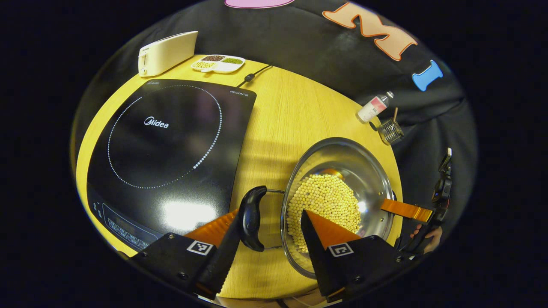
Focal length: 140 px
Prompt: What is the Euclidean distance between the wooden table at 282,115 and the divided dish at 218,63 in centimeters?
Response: 29.1 cm

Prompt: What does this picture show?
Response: A fisheye view of a yellow wood-look table with a black Midea cooktop and a metal pan full of small yellow pieces, with dark gripper jaws with orange parts in front.

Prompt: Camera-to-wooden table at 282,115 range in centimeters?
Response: 29.1 cm

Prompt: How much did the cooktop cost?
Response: The photo can't tell its price.

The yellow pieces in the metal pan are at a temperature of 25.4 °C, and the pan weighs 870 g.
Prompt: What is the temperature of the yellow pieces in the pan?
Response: 25.4 °C

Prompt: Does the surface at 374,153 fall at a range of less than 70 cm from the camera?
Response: yes

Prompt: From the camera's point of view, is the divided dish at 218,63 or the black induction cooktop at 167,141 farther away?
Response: the divided dish

